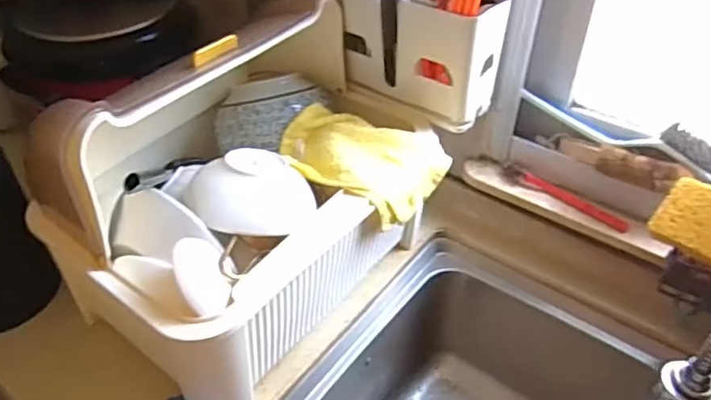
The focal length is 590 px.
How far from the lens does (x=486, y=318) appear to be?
3.135 ft

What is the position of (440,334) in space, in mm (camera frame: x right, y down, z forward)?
(136, 218, 977)

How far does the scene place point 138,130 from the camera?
2.361 feet

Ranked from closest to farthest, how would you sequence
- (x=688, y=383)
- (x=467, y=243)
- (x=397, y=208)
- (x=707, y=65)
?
1. (x=688, y=383)
2. (x=397, y=208)
3. (x=707, y=65)
4. (x=467, y=243)

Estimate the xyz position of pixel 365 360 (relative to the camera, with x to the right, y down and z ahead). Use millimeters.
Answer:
(11, 209, 780)

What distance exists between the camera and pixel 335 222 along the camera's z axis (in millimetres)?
628

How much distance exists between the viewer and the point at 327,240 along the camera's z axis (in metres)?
0.613

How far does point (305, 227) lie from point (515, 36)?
0.366m

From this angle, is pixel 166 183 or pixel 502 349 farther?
pixel 502 349

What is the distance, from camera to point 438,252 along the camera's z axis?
2.855ft

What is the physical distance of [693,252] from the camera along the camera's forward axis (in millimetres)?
558

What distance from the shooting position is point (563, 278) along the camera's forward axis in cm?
84.4

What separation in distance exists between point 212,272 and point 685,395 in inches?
16.10

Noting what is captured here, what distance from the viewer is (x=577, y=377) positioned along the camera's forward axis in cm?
89.2

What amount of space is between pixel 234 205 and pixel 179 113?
0.222 metres

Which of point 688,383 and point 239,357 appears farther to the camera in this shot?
point 239,357

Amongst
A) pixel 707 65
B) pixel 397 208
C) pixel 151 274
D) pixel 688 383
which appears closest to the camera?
pixel 688 383

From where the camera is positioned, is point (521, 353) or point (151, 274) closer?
point (151, 274)

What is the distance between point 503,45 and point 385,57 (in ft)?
0.490

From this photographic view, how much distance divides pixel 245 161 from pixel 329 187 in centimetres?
10.0

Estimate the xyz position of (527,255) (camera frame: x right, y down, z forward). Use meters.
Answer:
(0.248, 0.080, 0.879)

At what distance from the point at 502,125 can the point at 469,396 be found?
421 mm

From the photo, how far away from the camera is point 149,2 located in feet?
2.640
